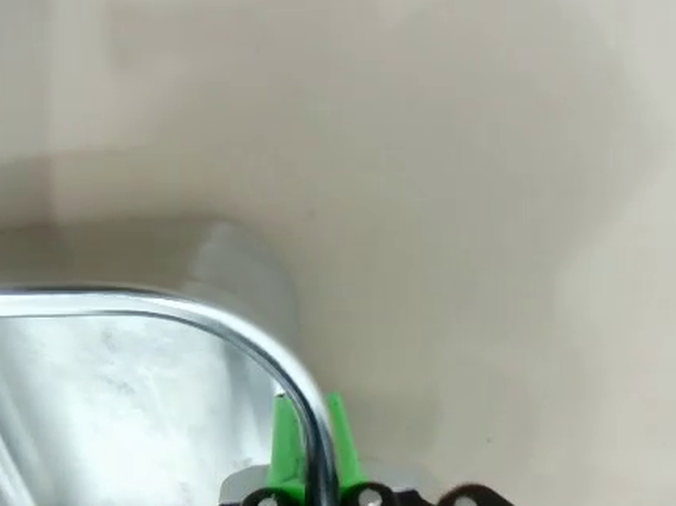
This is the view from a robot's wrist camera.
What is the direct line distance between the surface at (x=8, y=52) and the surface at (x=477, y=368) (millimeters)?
134

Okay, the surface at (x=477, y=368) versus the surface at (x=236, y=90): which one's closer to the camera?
surface at (x=236, y=90)

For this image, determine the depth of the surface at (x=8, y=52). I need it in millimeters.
105

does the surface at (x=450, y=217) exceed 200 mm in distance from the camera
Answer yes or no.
No

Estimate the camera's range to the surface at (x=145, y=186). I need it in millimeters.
118

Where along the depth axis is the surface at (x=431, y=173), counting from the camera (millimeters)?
121

